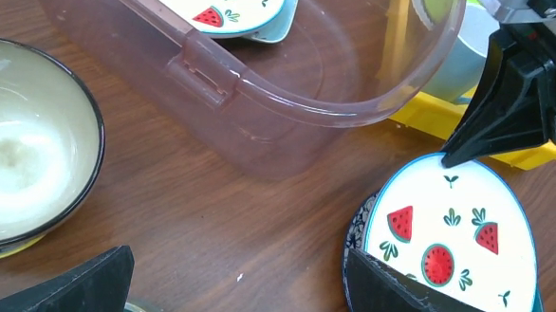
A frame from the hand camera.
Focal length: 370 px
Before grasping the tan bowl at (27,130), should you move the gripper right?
no
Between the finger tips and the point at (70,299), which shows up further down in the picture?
the point at (70,299)
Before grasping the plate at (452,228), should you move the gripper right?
yes
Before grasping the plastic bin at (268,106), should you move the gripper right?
yes
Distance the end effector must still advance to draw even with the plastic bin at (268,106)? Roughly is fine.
12 cm
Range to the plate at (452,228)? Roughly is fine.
36 cm
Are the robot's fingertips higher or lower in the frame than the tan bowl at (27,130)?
lower
